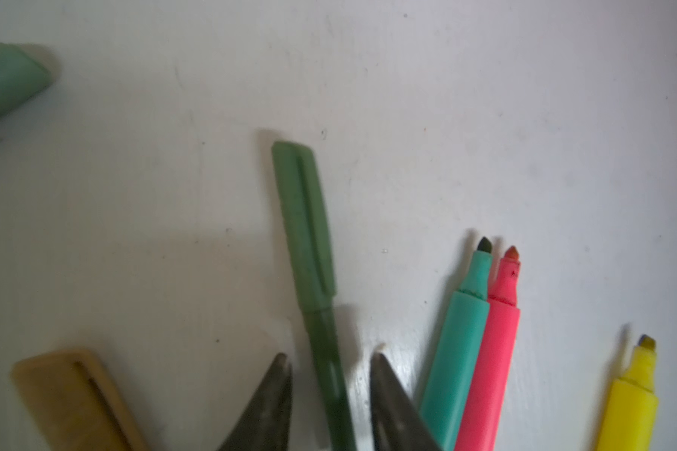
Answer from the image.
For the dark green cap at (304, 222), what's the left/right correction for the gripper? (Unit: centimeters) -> Left by 1.0 cm
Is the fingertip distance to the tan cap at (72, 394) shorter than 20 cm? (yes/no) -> Yes
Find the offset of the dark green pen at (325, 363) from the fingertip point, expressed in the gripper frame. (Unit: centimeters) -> Left by 0.2 cm, up by 0.1 cm and forward by 0.1 cm
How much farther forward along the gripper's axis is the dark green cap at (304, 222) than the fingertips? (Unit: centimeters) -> Roughly 2.3 cm
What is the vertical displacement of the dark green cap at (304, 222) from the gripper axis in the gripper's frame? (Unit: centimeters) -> Up by 4.6 cm
